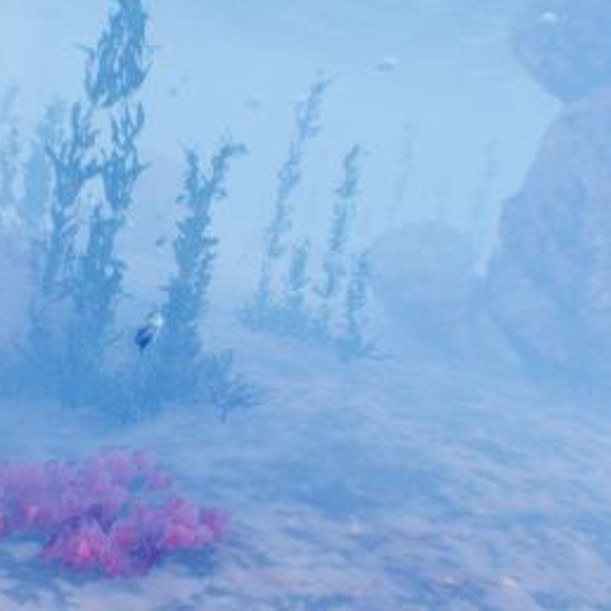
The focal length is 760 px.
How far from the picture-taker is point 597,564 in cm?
1161

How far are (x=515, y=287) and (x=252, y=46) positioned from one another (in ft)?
108

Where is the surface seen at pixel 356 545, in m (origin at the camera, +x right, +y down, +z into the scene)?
(0.54, 3.13, 10.20)

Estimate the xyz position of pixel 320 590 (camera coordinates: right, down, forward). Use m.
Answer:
(0.08, 3.20, 8.70)

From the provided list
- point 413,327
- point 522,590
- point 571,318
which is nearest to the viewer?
point 522,590

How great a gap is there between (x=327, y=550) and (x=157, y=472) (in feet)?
10.3

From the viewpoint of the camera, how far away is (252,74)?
6517 cm

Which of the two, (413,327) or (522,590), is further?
(413,327)

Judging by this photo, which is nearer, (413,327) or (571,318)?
(571,318)

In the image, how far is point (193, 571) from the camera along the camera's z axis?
8.34 metres

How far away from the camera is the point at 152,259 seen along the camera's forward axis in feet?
107

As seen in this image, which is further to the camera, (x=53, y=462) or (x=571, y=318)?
(x=571, y=318)

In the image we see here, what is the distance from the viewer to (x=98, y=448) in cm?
1364

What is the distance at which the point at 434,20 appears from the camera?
36.9 meters

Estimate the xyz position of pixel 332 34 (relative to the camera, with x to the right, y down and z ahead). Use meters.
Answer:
(1.02, -14.97, 43.36)

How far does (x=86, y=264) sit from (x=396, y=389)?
849 cm

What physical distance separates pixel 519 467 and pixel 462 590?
6097mm

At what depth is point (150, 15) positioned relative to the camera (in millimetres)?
45592

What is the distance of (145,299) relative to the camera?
23.2 meters

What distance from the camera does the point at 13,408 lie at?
50.0ft

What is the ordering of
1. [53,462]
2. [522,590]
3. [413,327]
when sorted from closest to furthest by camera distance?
[522,590]
[53,462]
[413,327]

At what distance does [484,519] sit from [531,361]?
12.7 metres

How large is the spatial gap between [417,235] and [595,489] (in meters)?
16.9
